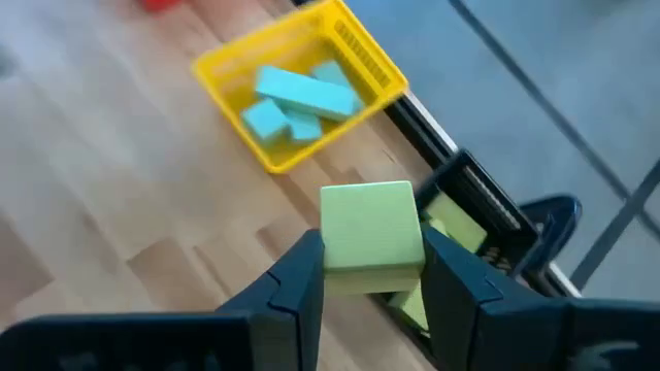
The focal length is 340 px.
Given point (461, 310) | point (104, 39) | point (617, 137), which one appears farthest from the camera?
point (617, 137)

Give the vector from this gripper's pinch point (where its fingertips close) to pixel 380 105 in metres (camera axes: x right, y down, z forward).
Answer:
(0.028, -0.091, 0.189)

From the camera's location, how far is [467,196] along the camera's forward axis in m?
0.329

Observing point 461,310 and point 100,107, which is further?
point 100,107

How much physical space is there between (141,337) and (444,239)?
7.7 centimetres

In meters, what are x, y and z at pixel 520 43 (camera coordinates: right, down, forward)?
(0.932, -0.726, 1.684)

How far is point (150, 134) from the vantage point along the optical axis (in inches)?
11.58

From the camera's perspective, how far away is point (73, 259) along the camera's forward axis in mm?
255

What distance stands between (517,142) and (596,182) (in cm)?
45.3

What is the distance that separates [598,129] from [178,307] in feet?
6.704

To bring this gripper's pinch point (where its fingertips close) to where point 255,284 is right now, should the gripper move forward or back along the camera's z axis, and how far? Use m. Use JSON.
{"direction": "back", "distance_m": 0.040}

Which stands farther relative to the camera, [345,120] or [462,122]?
[462,122]

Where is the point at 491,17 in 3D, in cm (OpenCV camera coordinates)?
(78.4, -86.1, 168.1)

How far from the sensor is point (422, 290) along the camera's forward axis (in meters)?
0.083

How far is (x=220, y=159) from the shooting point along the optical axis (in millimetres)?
304

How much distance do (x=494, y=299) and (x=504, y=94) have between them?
1.732m

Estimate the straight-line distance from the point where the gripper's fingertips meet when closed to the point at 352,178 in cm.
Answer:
22.2

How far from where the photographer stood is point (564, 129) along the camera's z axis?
159.9cm

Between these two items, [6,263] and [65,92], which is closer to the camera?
[6,263]

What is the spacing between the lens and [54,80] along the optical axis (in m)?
0.287

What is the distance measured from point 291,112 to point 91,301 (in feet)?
0.719

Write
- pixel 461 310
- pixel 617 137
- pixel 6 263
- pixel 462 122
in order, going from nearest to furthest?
pixel 461 310 < pixel 6 263 < pixel 462 122 < pixel 617 137

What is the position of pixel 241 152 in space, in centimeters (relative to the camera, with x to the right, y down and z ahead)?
(-8.7, -3.2, 31.0)

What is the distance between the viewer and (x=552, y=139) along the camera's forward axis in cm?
155.8

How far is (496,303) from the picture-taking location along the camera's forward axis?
0.060 metres

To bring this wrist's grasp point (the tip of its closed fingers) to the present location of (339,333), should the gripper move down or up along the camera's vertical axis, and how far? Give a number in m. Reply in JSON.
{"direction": "down", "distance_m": 0.107}
